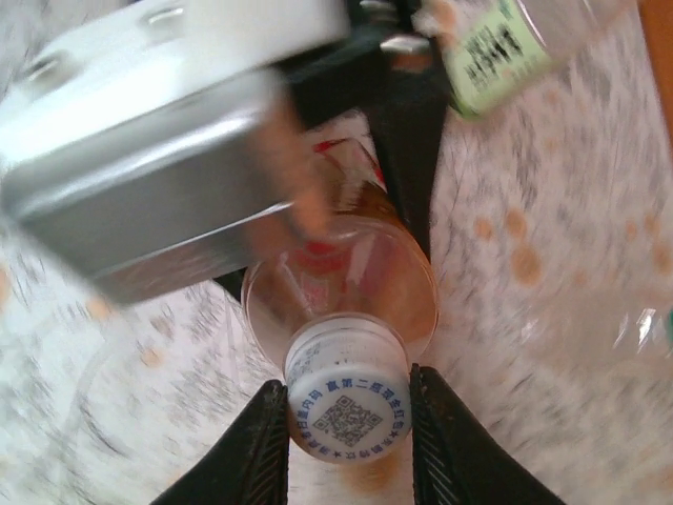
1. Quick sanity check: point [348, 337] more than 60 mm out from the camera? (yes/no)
yes
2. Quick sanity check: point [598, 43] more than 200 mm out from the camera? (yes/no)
yes
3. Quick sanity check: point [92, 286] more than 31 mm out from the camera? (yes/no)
yes
